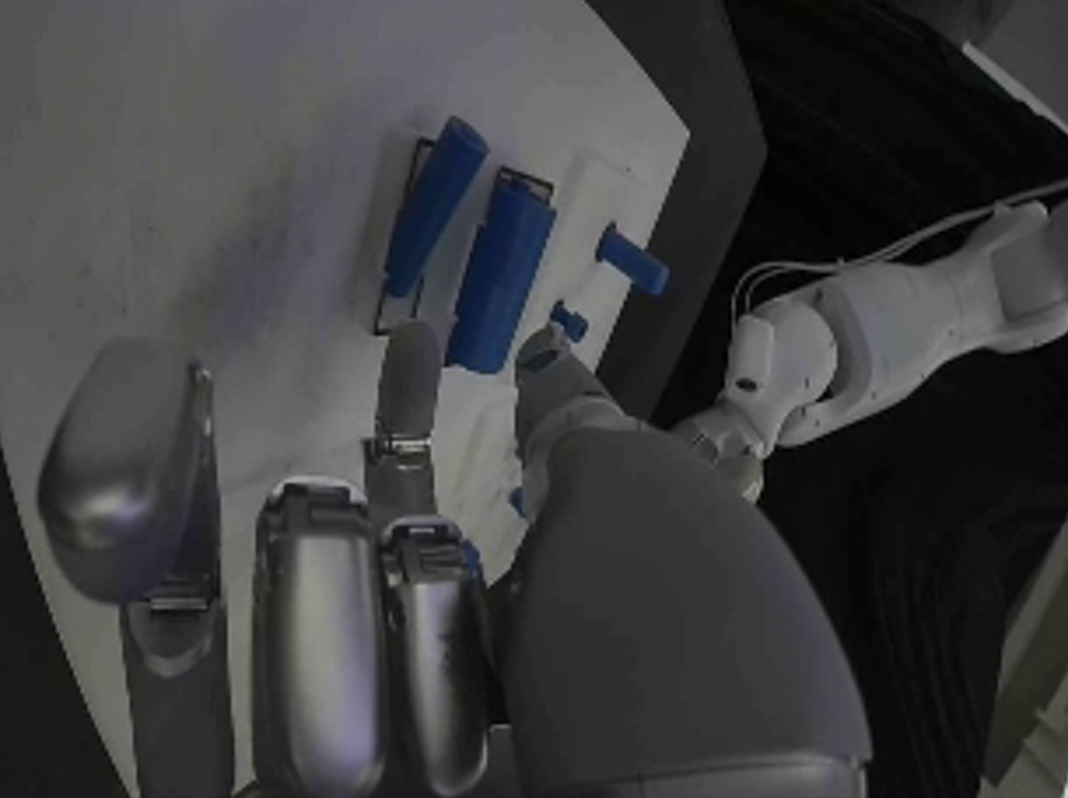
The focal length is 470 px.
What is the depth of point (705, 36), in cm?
26.4
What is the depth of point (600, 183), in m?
0.240
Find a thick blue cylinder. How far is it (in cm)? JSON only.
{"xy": [460, 148], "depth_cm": 12.6}
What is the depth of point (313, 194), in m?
0.125
